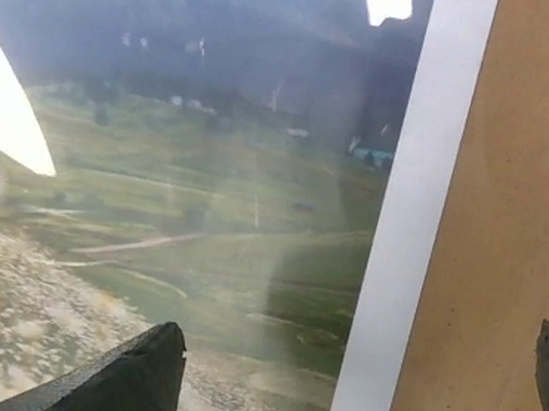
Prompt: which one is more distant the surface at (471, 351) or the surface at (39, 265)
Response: My answer is the surface at (39, 265).

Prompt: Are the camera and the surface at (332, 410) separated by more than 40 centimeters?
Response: no

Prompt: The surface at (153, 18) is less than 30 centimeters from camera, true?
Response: yes

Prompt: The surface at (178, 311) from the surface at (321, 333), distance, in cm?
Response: Roughly 4.3 centimeters.

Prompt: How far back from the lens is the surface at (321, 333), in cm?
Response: Close to 17.9 centimeters.

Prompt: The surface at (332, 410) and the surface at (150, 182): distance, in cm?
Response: Somewhere around 8.4 centimeters.

